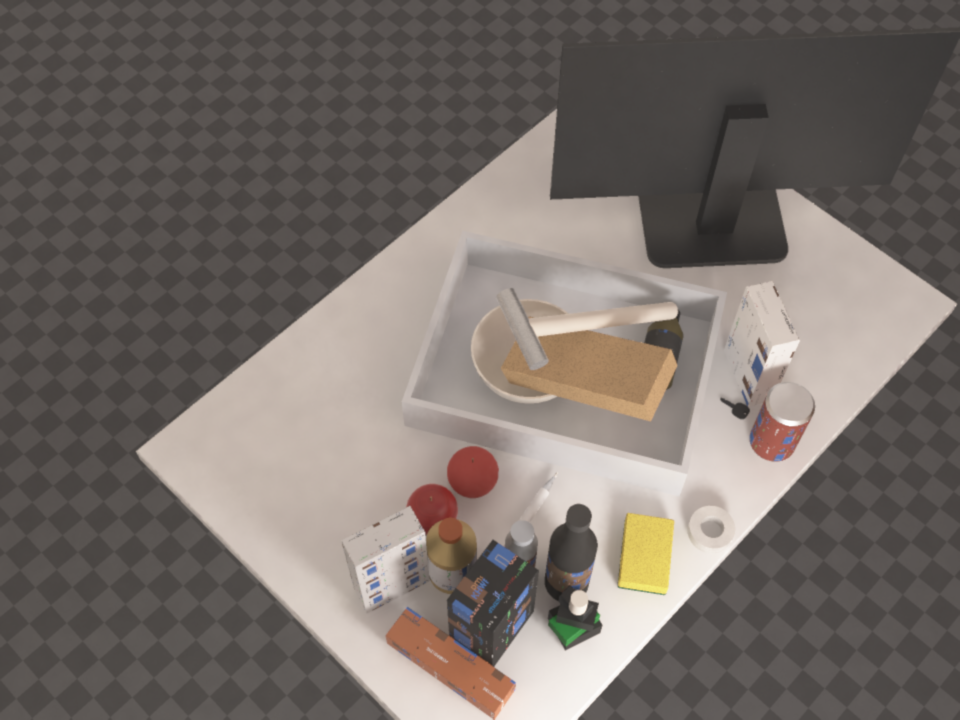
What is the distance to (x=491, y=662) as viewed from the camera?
155.3cm

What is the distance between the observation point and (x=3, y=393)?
2.77 metres

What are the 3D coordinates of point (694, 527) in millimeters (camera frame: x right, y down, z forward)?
(290, 227, 1657)

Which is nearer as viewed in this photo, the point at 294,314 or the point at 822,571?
the point at 822,571

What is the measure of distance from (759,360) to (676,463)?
18.5cm

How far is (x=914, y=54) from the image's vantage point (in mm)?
1619

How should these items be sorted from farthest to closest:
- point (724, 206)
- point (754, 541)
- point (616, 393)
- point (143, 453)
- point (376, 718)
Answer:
point (754, 541) → point (376, 718) → point (724, 206) → point (143, 453) → point (616, 393)

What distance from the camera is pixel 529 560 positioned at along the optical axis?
1.58 m

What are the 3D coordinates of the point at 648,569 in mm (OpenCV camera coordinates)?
(223, 277, 1622)

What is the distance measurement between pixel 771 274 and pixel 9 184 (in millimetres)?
2026

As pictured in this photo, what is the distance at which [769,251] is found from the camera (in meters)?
1.89

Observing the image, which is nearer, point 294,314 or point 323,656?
point 323,656

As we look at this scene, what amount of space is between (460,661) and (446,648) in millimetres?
24

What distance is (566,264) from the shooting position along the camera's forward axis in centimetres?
181.3

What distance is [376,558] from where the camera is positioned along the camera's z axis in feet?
4.83

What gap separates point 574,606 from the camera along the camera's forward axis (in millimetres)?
1483

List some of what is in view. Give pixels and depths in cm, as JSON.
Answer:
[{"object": "box", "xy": [597, 371], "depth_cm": 164.5}, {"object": "key", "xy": [737, 409], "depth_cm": 176.3}]

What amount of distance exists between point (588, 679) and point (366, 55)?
2.14m
